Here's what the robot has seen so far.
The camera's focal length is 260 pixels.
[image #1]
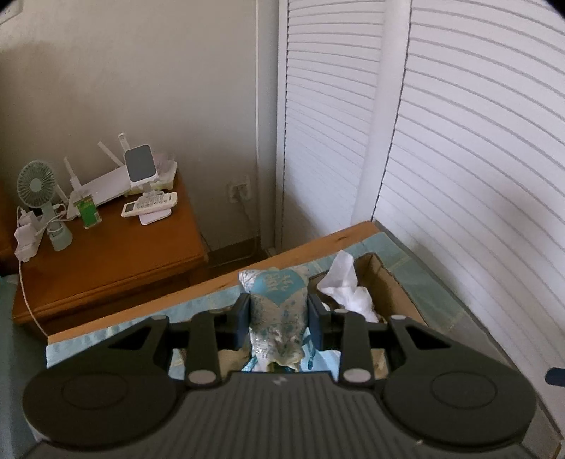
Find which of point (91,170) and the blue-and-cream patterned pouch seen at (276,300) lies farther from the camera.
Point (91,170) is farther.

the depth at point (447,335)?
That's 27.4 cm.

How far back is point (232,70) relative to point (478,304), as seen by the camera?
About 34.0 cm.

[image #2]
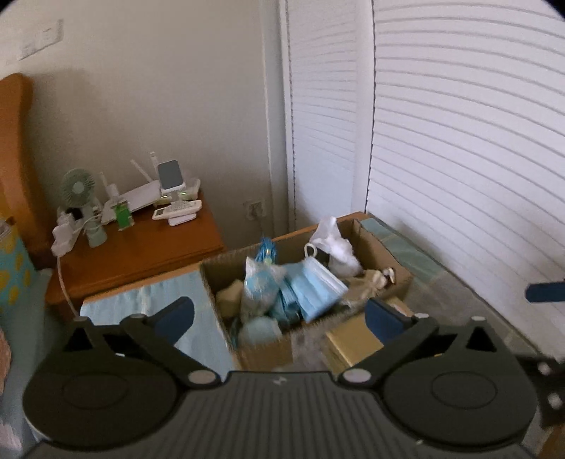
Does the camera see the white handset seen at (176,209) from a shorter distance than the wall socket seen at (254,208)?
Yes

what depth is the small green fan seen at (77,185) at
That's 51.3 cm.

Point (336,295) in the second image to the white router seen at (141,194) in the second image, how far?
That's roughly 68.3 cm.

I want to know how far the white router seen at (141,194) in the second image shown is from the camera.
About 71.8 cm from the camera.

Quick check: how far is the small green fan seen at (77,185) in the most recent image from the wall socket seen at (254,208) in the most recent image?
It comes to 66.6 cm.

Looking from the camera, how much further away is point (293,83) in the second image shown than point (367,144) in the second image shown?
It's 25.4 cm deeper.

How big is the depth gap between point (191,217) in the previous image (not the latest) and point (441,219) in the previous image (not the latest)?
It's 21.1 cm deeper.

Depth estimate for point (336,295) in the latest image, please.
Somewhere near 27.8 cm.

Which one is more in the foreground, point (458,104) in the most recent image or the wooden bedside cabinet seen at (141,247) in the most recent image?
Looks like point (458,104) in the most recent image.

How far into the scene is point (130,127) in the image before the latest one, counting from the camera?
Around 59.7 cm.

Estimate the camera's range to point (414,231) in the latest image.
It's roughly 44.3 cm from the lens.

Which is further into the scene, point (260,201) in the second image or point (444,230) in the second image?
The more distant is point (260,201) in the second image.

